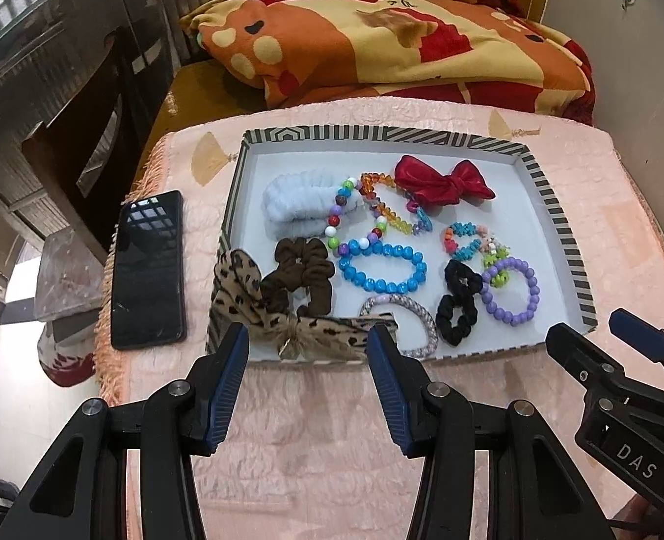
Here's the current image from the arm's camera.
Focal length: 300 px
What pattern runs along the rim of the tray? The rim has a dark and light striped pattern.
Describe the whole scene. A shallow tray holds hair accessories and beaded bracelets, including a red bow and several scrunchies. A black phone lies to the left of the tray, and a colorful folded fabric sits behind it. Black gripper fingers with blue pads reach in from the bottom and right.
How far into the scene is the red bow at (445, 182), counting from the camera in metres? 0.270 m
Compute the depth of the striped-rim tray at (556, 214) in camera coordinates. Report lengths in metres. 0.253 m
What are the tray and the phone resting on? They are resting on a pale pink cloth with a fringed edge.
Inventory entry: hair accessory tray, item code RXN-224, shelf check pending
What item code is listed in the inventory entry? RXN-224
